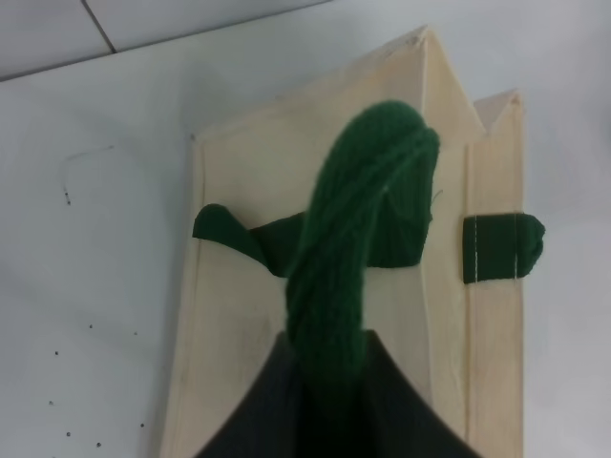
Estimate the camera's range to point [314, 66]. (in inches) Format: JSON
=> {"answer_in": 18.9}
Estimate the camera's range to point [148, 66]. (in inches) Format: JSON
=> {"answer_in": 19.1}
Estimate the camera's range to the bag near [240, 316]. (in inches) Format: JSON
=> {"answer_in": 17.0}
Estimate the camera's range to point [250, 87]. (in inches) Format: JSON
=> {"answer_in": 18.8}
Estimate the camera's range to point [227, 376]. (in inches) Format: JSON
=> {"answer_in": 16.8}
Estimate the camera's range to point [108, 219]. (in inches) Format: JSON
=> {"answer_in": 18.2}
